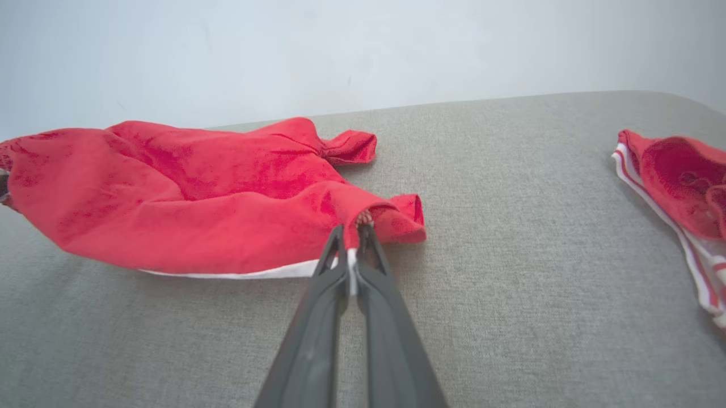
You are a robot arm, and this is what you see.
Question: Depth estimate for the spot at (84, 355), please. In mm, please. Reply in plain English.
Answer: 179 millimetres from the camera.

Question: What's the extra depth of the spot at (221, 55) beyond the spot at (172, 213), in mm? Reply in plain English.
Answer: About 388 millimetres.

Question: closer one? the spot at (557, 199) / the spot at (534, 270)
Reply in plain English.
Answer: Should be the spot at (534, 270).

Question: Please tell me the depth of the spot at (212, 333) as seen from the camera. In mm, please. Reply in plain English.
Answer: 175 millimetres, roughly.

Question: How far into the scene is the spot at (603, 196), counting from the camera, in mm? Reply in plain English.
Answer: Depth: 202 millimetres.

